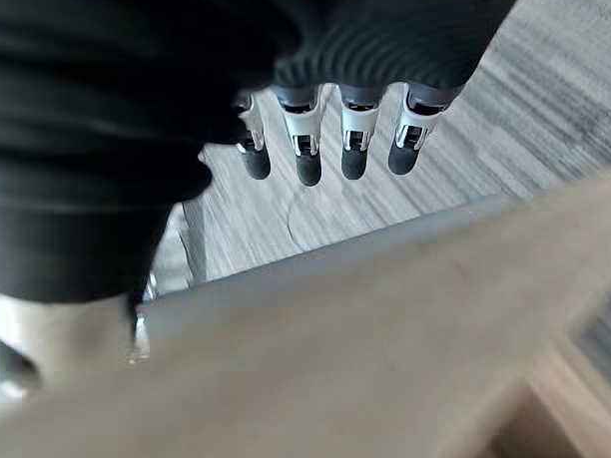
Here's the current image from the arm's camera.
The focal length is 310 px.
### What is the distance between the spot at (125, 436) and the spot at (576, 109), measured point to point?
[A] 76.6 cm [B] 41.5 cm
A

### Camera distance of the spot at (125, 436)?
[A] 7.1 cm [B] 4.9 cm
A

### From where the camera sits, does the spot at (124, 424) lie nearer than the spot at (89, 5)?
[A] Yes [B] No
B

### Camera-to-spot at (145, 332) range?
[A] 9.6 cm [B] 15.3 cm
A

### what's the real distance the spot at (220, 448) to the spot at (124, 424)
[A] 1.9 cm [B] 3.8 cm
B

